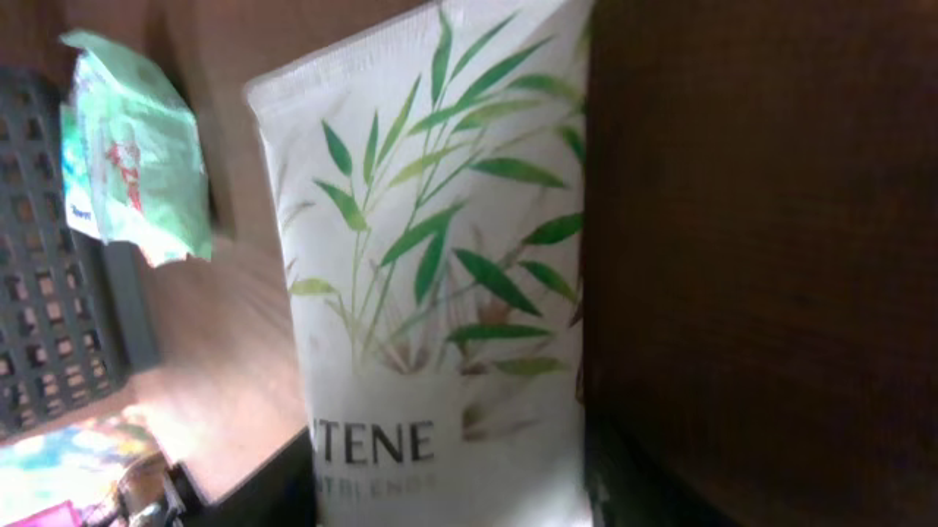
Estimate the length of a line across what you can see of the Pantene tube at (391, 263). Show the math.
Physical span ≈ 4.9 cm
Opposite edges: (286, 263), (576, 263)
Span in pixels = 576 - 286 = 290 px
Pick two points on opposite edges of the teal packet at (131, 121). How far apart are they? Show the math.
Physical span ≈ 9.9 cm
Opposite edges: (127, 48), (140, 247)
Span in pixels = sqrt((140 - 127)^2 + (247 - 48)^2) = 199 px
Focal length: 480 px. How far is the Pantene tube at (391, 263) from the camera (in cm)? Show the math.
Depth = focal length * physical span / span in pixels = 480 * 4.9 / 290 = 8.1 cm
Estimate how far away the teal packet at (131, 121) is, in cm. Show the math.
Depth = focal length * physical span / span in pixels = 480 * 9.9 / 199 = 23.9 cm
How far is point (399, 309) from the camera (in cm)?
7.4
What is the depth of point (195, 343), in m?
0.376
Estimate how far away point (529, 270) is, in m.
0.075
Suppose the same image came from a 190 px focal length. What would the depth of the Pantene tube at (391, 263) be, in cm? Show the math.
Depth = focal length * physical span / span in pixels = 190 * 4.9 / 290 = 3.2 cm
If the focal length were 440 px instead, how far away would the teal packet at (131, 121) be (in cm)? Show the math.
Depth = focal length * physical span / span in pixels = 440 * 9.9 / 199 = 21.9 cm
